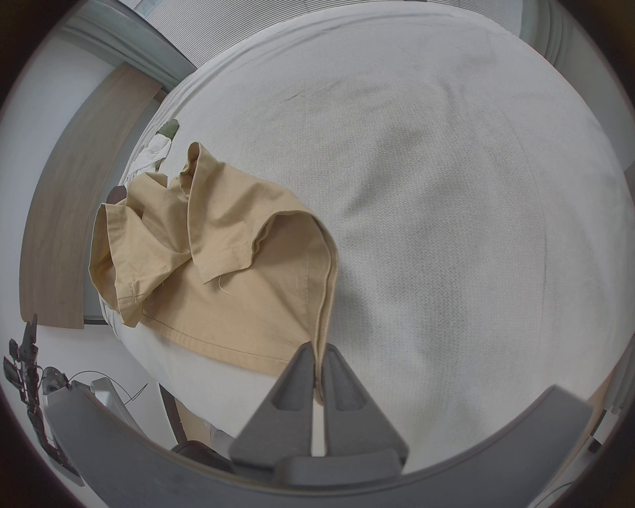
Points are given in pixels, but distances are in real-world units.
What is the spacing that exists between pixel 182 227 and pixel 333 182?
16.8 centimetres

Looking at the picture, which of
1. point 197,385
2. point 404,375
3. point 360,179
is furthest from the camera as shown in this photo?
point 197,385

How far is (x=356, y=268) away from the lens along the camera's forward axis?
0.397 feet

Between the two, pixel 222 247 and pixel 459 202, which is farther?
pixel 222 247

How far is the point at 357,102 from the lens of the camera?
14.3cm

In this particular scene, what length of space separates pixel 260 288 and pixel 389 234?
0.11 meters

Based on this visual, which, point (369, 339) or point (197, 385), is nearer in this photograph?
point (369, 339)

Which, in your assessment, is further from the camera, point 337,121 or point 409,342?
point 337,121

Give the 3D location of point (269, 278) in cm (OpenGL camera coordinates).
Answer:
(-3.7, -1.8, -13.1)

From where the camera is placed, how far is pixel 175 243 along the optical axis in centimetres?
15.5

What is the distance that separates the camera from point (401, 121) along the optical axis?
0.403ft

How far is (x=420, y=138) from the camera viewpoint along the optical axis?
115mm

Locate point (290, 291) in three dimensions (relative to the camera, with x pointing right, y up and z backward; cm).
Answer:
(-2.0, -2.7, -12.5)

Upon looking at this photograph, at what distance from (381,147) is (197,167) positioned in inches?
6.70

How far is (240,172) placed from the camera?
0.15m

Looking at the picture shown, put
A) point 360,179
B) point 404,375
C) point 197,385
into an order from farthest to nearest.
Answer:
point 197,385
point 360,179
point 404,375

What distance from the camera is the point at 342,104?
0.489 feet

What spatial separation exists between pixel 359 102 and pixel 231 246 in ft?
0.64

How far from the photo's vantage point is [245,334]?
134 millimetres

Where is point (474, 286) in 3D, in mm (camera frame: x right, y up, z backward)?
(108, -21, -91)

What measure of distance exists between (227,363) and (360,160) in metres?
0.23

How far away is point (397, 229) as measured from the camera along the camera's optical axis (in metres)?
0.12

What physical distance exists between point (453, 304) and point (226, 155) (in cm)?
29.8
